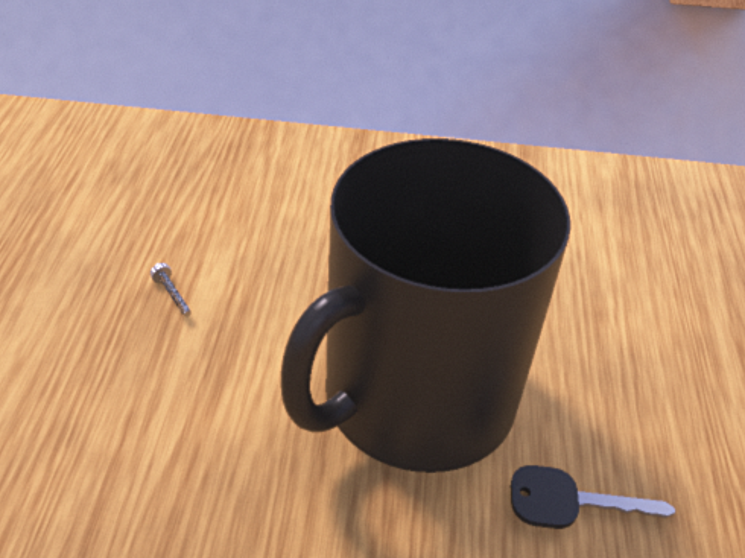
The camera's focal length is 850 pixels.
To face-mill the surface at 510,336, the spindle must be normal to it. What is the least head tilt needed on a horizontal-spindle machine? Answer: 0 deg
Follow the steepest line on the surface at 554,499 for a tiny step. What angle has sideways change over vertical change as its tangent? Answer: 90 deg
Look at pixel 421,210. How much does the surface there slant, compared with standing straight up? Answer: 0 deg
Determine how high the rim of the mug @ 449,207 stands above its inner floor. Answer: 94 mm
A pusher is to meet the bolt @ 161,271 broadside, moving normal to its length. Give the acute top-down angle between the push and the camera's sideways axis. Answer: 36 deg
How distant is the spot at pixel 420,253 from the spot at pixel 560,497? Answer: 107 mm
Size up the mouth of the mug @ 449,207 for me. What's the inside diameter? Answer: 75 mm
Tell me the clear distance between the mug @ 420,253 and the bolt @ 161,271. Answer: 65 mm
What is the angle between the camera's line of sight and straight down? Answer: 46 deg
